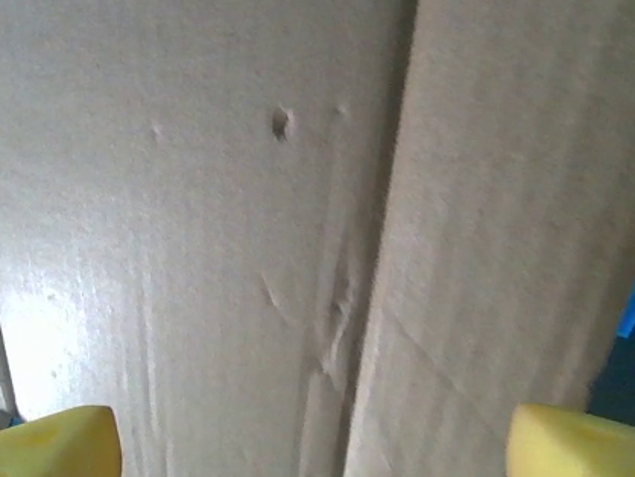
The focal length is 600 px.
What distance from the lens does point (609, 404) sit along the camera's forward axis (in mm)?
675

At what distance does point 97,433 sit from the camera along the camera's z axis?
0.087 metres

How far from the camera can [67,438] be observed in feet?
0.261

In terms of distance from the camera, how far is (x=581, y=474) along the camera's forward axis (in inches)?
2.83

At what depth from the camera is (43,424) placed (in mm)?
85
